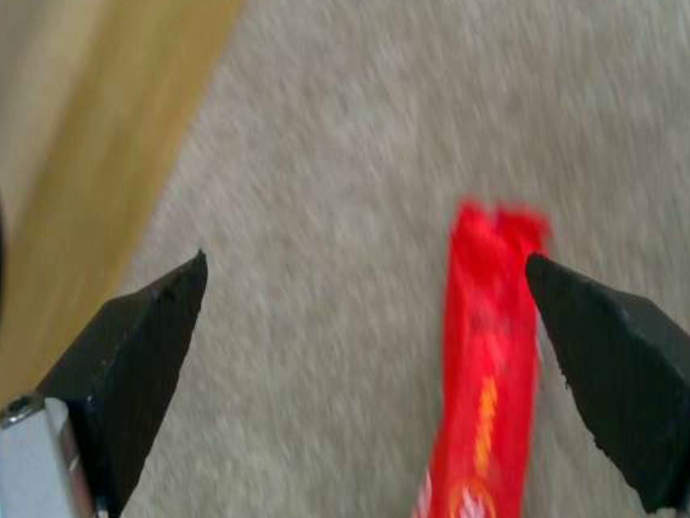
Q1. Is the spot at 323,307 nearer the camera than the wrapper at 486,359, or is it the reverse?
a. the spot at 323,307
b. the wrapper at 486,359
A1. b. the wrapper at 486,359

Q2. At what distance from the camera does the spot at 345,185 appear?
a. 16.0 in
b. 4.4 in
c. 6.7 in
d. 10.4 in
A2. d. 10.4 in

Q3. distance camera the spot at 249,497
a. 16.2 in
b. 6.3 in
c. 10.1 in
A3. c. 10.1 in

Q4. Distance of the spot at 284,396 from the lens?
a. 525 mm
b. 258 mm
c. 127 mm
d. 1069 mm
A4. b. 258 mm

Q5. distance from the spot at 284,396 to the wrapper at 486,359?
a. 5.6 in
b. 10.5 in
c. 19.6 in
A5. a. 5.6 in

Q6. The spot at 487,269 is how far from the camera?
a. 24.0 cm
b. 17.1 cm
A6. b. 17.1 cm

